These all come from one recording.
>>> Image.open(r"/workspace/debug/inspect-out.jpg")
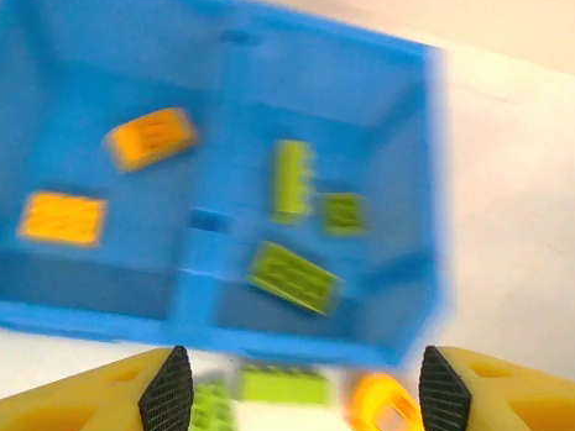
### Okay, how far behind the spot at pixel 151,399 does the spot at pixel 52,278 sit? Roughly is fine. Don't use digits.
two hundred eighty-one millimetres

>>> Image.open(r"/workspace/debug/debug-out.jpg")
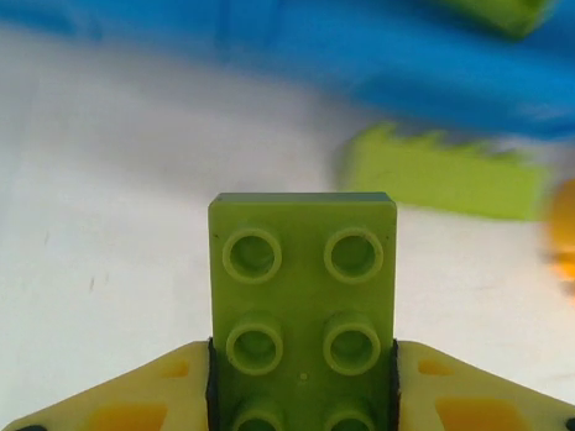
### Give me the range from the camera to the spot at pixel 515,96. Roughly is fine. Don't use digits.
one hundred thirty-three millimetres

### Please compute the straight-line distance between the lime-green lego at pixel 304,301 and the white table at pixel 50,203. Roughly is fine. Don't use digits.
one hundred twenty-nine millimetres

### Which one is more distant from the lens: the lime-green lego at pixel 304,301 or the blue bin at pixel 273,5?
the blue bin

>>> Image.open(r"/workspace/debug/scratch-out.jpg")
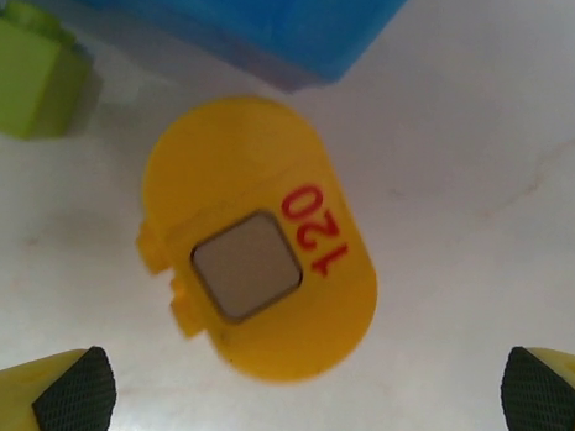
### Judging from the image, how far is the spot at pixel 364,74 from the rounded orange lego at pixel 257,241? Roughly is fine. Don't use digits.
sixty-one millimetres

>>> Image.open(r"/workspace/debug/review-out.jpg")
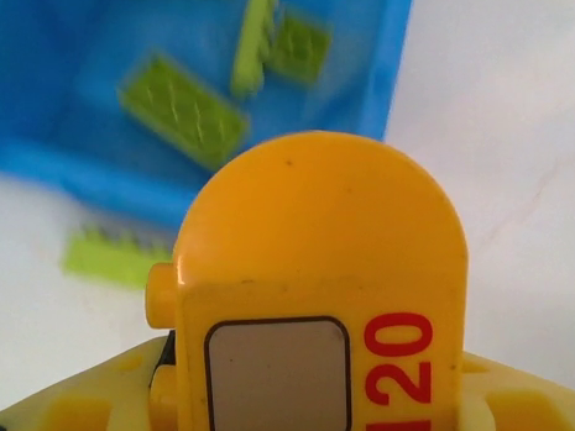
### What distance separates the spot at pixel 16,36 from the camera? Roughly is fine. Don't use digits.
one hundred ninety-four millimetres

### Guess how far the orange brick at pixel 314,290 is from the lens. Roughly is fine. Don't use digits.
sixty-three millimetres

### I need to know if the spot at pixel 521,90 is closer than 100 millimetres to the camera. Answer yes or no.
no

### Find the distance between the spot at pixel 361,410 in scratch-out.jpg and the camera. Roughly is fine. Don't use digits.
one hundred fifty millimetres

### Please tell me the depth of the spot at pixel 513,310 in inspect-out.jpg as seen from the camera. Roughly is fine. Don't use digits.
four hundred forty-seven millimetres

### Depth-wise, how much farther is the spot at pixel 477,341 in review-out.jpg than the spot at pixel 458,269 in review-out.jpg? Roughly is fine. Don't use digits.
two hundred thirty-six millimetres

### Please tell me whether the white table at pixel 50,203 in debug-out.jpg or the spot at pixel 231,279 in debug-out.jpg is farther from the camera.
the white table at pixel 50,203 in debug-out.jpg

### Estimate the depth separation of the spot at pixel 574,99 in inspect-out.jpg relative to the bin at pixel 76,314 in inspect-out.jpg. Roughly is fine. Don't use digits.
two hundred fifty-six millimetres

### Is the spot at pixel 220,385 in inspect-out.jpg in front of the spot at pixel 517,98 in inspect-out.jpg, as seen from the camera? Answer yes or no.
yes

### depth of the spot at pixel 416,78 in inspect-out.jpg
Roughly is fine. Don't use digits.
three hundred seventy-seven millimetres

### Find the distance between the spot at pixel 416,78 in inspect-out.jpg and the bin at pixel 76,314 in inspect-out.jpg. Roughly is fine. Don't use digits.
two hundred ninety-six millimetres

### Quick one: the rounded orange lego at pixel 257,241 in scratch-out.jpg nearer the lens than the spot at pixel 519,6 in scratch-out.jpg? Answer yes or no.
yes

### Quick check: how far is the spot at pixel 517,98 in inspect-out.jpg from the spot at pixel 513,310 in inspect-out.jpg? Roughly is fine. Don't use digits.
two hundred forty-two millimetres

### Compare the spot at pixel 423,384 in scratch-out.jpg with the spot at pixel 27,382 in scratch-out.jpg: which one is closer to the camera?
the spot at pixel 27,382 in scratch-out.jpg

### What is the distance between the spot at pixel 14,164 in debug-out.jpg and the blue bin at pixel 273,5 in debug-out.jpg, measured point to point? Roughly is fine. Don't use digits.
one hundred fifteen millimetres

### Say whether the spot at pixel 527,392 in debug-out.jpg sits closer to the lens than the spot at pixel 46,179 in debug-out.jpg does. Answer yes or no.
yes

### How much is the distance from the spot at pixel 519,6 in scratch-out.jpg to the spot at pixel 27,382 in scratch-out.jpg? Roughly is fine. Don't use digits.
one hundred fifty-four millimetres

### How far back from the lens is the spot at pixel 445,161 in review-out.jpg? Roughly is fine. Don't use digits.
three hundred ten millimetres

